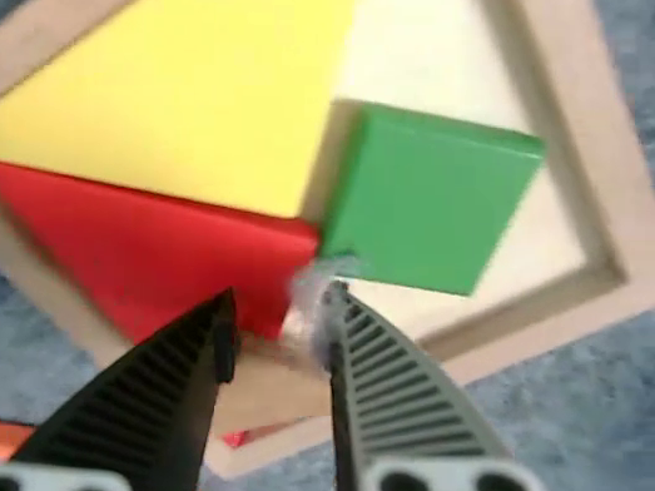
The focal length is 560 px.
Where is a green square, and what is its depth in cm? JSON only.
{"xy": [422, 194], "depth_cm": 11.0}
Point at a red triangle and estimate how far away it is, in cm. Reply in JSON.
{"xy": [140, 251], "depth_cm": 11.9}
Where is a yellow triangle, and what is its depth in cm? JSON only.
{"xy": [190, 87], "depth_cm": 10.1}
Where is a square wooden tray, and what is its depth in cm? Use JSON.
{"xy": [544, 49], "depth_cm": 9.8}
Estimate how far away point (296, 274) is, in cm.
12.0
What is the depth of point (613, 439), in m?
0.16
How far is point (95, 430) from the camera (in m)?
0.09
